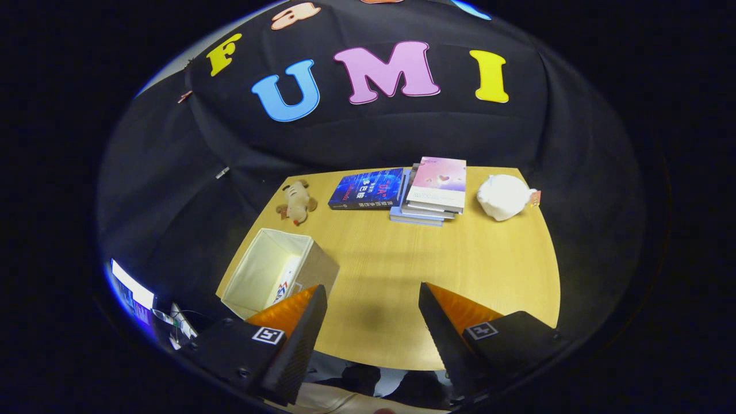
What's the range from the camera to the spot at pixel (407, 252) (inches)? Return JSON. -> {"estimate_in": 20}
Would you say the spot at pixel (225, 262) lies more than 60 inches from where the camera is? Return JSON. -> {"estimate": false}
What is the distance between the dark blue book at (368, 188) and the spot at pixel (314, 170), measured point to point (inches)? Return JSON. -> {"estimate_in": 19}
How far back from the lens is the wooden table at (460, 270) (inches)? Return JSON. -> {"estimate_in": 16}
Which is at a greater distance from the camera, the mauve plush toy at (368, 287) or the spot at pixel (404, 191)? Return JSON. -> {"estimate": null}
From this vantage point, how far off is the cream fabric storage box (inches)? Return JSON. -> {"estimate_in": 20}
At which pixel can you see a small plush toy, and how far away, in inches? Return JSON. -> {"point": [296, 201], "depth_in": 28}
